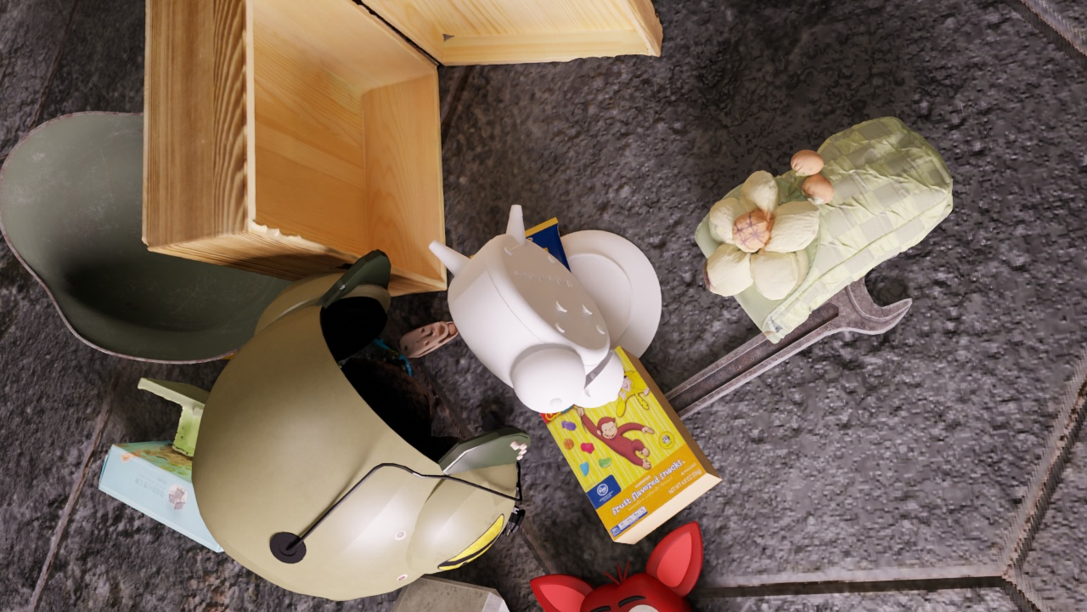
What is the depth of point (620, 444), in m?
0.607
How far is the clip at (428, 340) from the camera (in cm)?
73.9
